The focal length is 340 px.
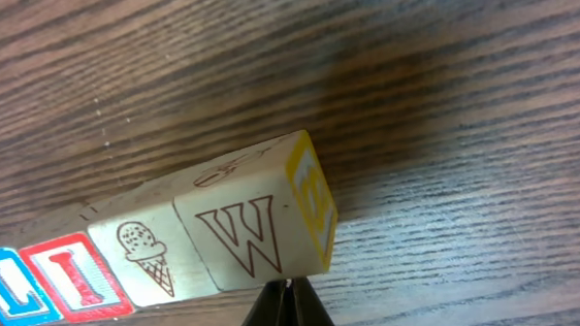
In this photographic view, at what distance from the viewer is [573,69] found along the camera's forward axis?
0.08 meters

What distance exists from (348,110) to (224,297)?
87 mm

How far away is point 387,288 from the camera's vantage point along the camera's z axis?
0.368ft

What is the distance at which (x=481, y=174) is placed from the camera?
0.302ft

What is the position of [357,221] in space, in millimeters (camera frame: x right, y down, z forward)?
(21, 18, 105)

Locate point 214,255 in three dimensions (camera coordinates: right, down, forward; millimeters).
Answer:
(-19, 23, 84)

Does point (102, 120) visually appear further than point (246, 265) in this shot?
Yes

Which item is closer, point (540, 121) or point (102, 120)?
point (540, 121)

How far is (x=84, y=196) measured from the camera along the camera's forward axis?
4.95 inches

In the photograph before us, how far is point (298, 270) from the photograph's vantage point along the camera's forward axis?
0.262 feet

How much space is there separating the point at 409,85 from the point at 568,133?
4.1 cm

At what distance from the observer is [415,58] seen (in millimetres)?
85

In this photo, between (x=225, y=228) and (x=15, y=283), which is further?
(x=15, y=283)

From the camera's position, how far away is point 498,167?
9.0 cm

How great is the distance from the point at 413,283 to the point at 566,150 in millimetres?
58

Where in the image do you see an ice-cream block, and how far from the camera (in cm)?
(151,256), 8.8 cm

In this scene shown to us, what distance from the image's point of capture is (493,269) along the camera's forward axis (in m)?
0.10
